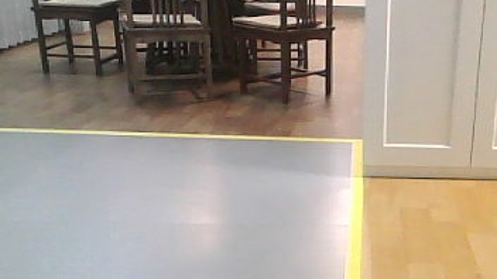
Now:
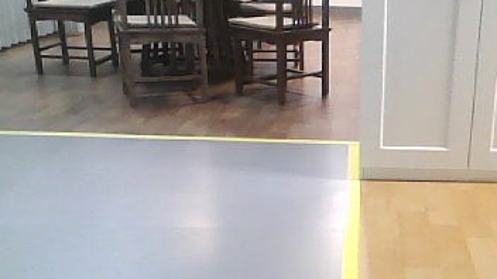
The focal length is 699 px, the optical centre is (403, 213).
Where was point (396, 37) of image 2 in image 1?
[399, 36]
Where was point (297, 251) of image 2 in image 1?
[300, 247]
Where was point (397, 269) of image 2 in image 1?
[399, 265]
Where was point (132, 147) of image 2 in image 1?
[137, 145]
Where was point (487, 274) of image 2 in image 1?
[489, 270]
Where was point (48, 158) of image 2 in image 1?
[54, 155]
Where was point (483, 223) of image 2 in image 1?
[485, 220]
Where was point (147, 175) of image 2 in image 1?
[152, 172]
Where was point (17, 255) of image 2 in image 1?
[25, 251]
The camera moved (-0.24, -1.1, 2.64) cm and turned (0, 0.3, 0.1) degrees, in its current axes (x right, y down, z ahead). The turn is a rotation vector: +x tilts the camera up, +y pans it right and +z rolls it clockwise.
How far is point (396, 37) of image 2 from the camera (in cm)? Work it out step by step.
In image 1: (399, 36)
Lens distortion: small
Corrected for the turn = (399, 36) rotated by (0, -0.3, -0.1) degrees = (395, 36)
Parallax in x = 395 − 396 = -1 px, too small to triangulate
Estimated depth ≈ 300.4 cm
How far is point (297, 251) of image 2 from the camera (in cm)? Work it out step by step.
In image 1: (300, 247)
Lens distortion: small
Corrected for the turn = (300, 247) rotated by (0, -0.3, -0.1) degrees = (296, 247)
Parallax in y = 247 − 251 = -4 px, too small to triangulate
Estimated depth ≈ 246.9 cm
